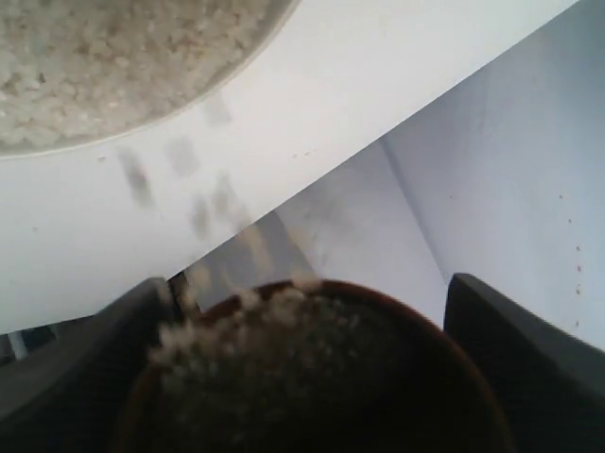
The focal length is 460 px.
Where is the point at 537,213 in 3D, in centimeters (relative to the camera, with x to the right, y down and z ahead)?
(29.4, 0.8, 58.7)

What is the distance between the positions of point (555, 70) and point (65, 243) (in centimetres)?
57.7

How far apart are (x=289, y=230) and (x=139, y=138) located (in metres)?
0.438

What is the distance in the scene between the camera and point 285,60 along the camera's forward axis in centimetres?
26.0

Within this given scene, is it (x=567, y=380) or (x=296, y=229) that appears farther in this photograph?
(x=296, y=229)

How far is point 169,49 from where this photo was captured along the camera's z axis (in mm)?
128

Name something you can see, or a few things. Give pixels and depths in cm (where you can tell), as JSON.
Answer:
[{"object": "bowl", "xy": [123, 71], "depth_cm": 12.7}, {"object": "cup", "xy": [444, 369]}]

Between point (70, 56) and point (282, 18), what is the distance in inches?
2.28

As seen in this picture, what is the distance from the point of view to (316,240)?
668mm

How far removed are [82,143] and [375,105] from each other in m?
0.276

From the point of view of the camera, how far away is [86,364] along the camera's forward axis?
81 millimetres

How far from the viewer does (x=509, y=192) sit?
59.8cm

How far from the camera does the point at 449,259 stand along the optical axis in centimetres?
62.5

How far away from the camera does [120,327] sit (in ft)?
0.307

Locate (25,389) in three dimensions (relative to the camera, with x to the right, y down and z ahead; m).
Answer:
(-0.043, 0.028, 0.072)

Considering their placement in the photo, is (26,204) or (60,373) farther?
(26,204)

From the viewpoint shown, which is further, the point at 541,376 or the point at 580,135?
the point at 580,135

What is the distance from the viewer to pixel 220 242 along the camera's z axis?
0.533 metres
